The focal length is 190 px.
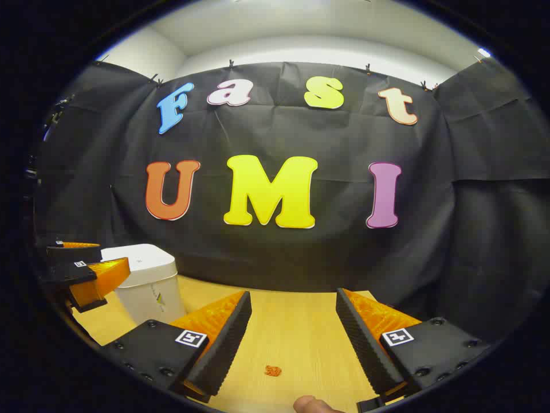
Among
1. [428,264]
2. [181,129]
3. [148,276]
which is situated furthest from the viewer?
[181,129]

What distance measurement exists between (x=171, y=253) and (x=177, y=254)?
0.040 m

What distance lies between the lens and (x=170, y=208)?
29.91 inches

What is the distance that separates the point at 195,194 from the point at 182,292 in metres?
0.487

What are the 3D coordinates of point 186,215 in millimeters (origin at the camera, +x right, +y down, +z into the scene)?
(-397, 42, 751)

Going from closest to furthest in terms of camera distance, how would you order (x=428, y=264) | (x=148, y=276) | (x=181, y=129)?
(x=148, y=276)
(x=428, y=264)
(x=181, y=129)

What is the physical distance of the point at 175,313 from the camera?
0.370 meters

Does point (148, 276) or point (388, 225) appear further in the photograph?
point (388, 225)

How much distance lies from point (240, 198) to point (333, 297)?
0.608 m

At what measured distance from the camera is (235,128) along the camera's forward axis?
29.54 inches

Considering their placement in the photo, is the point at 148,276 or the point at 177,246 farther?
the point at 177,246

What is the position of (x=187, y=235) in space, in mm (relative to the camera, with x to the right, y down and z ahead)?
(-401, 143, 753)

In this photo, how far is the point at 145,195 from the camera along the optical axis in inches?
30.64

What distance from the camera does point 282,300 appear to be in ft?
2.142

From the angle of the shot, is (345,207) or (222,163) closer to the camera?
(345,207)

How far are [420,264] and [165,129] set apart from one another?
4.864 ft

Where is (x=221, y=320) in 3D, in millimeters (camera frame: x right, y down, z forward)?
(-37, 83, 93)

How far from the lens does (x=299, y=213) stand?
0.687 metres

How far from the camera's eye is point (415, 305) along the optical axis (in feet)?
1.912

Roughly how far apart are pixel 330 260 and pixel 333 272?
0.070m

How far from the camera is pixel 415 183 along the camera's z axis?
0.616 metres

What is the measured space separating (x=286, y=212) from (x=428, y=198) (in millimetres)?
640

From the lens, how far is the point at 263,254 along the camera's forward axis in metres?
0.716
